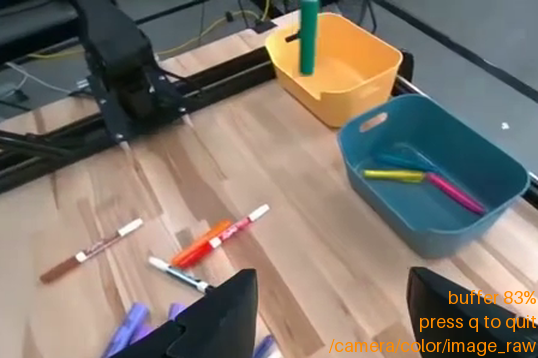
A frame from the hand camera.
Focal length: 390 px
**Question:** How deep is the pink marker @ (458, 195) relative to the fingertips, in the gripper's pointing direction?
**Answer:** 0.381 meters or so.

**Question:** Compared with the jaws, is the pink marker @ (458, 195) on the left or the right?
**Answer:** My answer: right.

